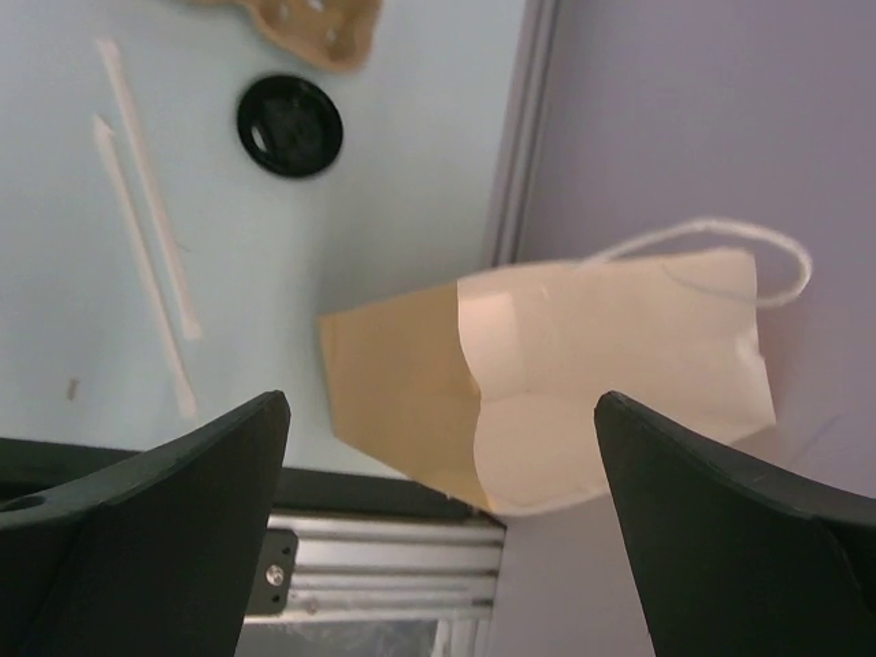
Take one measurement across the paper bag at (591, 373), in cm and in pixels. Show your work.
Physical span ≈ 32.9 cm
Endpoints: (335, 434), (758, 334)
Span in pixels = sqrt((758 - 335)^2 + (434 - 334)^2) = 435 px
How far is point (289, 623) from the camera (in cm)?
45.9
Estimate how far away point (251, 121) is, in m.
0.43
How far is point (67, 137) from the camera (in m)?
0.39
